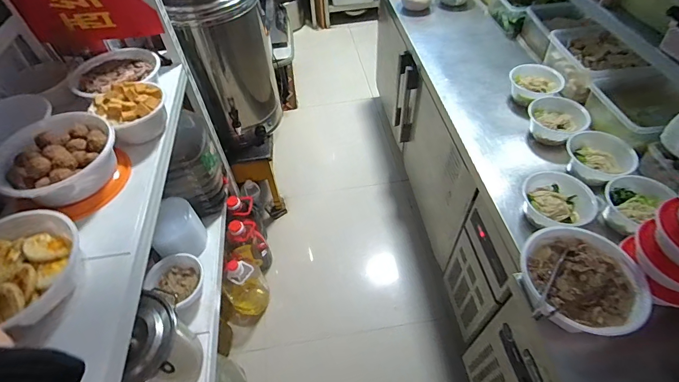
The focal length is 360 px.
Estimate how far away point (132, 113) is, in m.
0.864
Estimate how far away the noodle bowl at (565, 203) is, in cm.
93.1
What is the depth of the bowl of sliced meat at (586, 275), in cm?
79.4
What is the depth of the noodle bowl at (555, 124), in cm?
114.2
